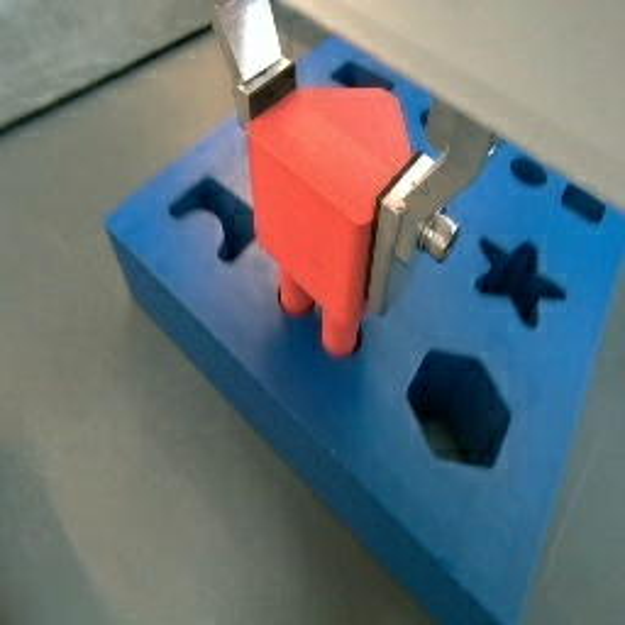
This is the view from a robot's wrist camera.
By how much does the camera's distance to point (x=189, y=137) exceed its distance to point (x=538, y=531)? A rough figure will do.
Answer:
Approximately 18 cm.
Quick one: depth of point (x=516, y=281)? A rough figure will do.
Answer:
21 cm.
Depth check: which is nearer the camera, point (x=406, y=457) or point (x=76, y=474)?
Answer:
Point (x=406, y=457) is the nearer one.
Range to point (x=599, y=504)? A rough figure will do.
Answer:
The camera is 19 cm from point (x=599, y=504).
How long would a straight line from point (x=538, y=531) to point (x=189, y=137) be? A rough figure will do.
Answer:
roughly 31 cm
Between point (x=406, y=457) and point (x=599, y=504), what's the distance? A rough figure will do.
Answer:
Approximately 12 cm.
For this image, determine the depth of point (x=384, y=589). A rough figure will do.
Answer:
About 17 cm.
